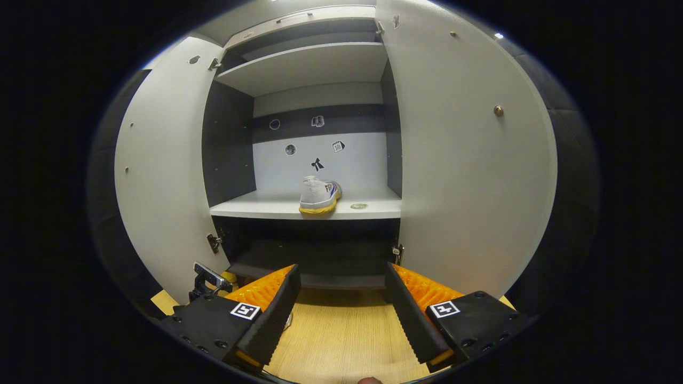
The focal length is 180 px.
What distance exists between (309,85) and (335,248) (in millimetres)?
643

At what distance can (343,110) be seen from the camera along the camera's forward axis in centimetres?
51.2

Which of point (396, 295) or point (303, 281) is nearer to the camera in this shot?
point (396, 295)

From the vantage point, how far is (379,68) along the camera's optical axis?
1.218 feet

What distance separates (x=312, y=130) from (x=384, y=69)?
334mm

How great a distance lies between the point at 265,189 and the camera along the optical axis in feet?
1.96

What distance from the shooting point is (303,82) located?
45.9 centimetres

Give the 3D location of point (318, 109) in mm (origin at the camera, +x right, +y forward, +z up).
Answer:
(-84, 514, 339)

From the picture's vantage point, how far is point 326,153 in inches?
21.84

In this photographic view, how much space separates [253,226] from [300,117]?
1.530 feet

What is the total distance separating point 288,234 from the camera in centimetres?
59.0

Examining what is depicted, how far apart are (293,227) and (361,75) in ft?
2.20

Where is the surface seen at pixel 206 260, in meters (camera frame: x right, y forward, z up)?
(-0.333, 0.286, -0.177)

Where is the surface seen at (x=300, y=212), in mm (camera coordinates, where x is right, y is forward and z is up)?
(-79, 303, -33)

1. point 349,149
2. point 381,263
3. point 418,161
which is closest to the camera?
point 418,161

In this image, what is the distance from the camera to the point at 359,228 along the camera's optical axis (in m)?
0.61

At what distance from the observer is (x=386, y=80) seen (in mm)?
366

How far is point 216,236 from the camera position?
0.34 m

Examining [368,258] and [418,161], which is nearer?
[418,161]

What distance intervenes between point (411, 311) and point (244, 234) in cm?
54.7

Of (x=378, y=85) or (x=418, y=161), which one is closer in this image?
(x=418, y=161)

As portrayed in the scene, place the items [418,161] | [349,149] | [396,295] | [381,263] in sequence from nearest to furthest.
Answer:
[396,295]
[418,161]
[381,263]
[349,149]

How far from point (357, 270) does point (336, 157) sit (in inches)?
15.71
